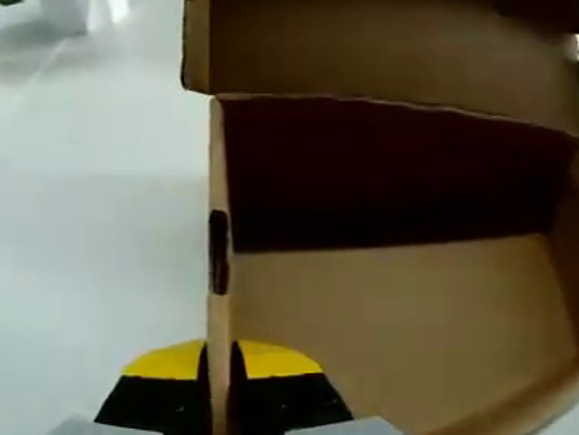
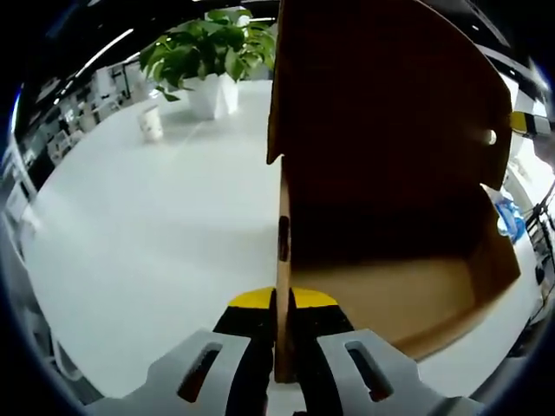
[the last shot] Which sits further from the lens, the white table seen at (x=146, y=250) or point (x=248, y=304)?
white table seen at (x=146, y=250)
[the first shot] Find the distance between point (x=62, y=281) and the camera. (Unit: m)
0.166
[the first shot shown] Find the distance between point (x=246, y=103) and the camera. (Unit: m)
0.131
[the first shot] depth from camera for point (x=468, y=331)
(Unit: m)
0.180
